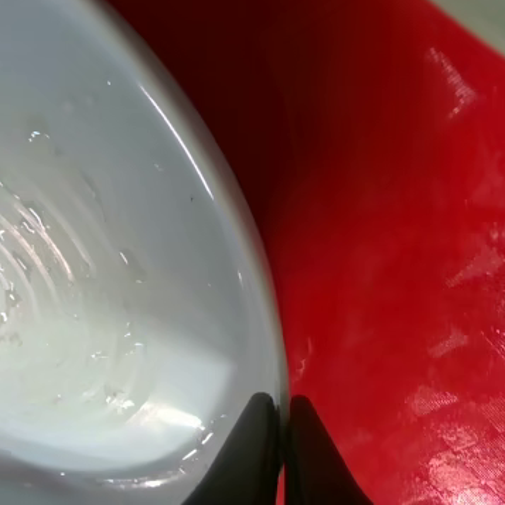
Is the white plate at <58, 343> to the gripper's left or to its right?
Left
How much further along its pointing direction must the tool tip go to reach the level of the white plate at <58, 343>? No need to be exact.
~3cm
